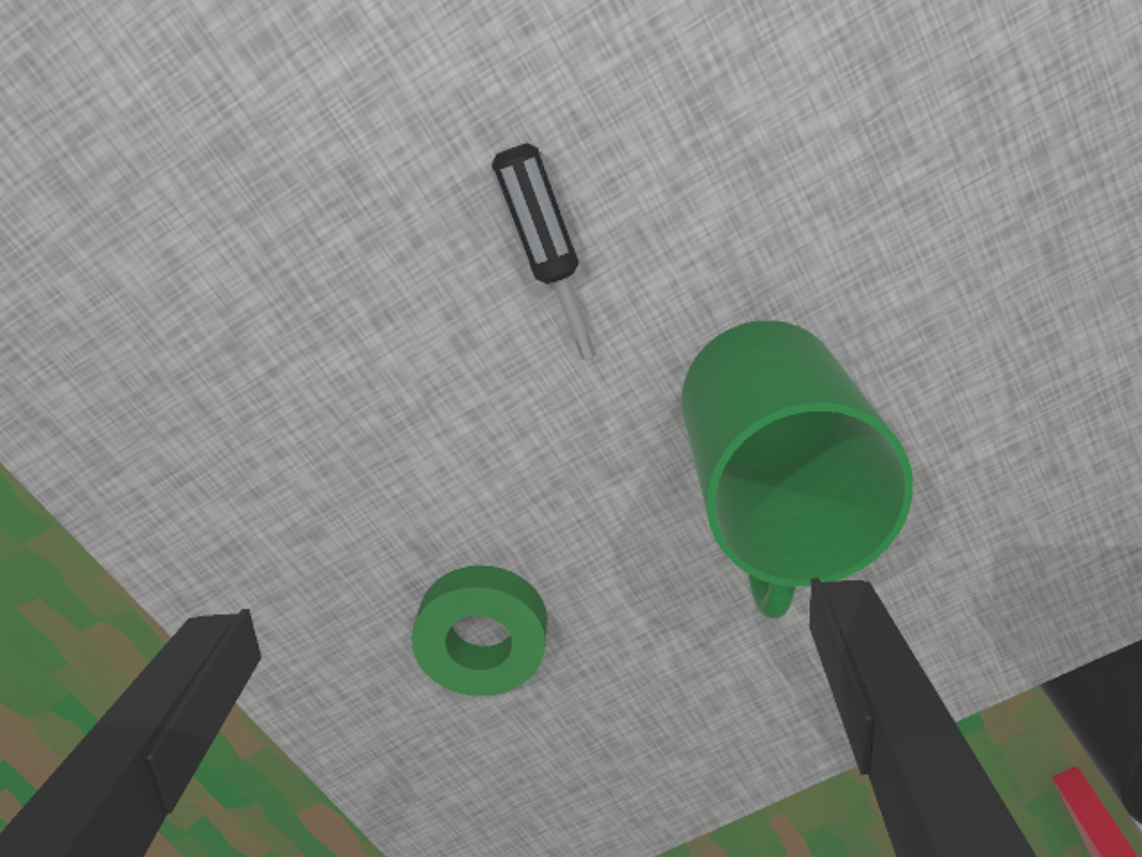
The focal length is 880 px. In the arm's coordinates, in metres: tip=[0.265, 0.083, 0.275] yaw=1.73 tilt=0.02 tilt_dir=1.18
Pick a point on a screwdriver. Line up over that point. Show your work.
Screwdriver: pixel (541, 229)
Going straight down, the gripper lands at: (574, 227)
Offset right in the image ≈ -0.013 m
Offset up in the image ≈ 0.004 m
Image right, in the arm's axes = (cos(yaw), sin(yaw)) = (cos(1.73), sin(1.73)) = (-0.159, 0.987)
Image up, in the arm's axes = (-sin(yaw), cos(yaw)) = (-0.987, -0.159)
Move = offset right · image right + offset up · image up = -0.013 · (-0.159, 0.987) + 0.004 · (-0.987, -0.159) = (-0.002, -0.013) m
New position = tip + move = (0.265, 0.083) + (-0.002, -0.013) = (0.263, 0.070) m
Length of the move = √((-0.002)² + (-0.013)²) = 0.013 m
Lined up already (within 0.02 m)? 0.013 < 0.02, so yes
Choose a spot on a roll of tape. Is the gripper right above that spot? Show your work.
Roll of tape: pixel (476, 660)
Going straight down, the gripper lands at: (574, 227)
Offset right in the image ≈ -0.064 m
Offset up in the image ≈ -0.208 m
Image right, in the arm's axes = (cos(yaw), sin(yaw)) = (cos(1.73), sin(1.73)) = (-0.159, 0.987)
Image up, in the arm's axes = (-sin(yaw), cos(yaw)) = (-0.987, -0.159)
Move = offset right · image right + offset up · image up = -0.064 · (-0.159, 0.987) + (-0.208) · (-0.987, -0.159) = (0.215, -0.030) m
New position = tip + move = (0.265, 0.083) + (0.215, -0.030) = (0.480, 0.053) m
Length of the move = √(0.215² + (-0.030)²) = 0.217 m
Lined up (within 0.02 m)? 0.217 ≥ 0.02, so no
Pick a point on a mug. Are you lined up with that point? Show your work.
Mug: pixel (794, 466)
Going straight down, the gripper lands at: (574, 227)
Offset right in the image ≈ 0.093 m
Offset up in the image ≈ -0.112 m
Image right, in the arm's axes = (cos(yaw), sin(yaw)) = (cos(1.73), sin(1.73)) = (-0.159, 0.987)
Image up, in the arm's axes = (-sin(yaw), cos(yaw)) = (-0.987, -0.159)
Move = offset right · image right + offset up · image up = 0.093 · (-0.159, 0.987) + (-0.112) · (-0.987, -0.159) = (0.096, 0.110) m
New position = tip + move = (0.265, 0.083) + (0.096, 0.110) = (0.361, 0.193) m
Length of the move = √(0.096² + 0.110²) = 0.146 m
Lined up (within 0.02 m)? 0.146 ≥ 0.02, so no
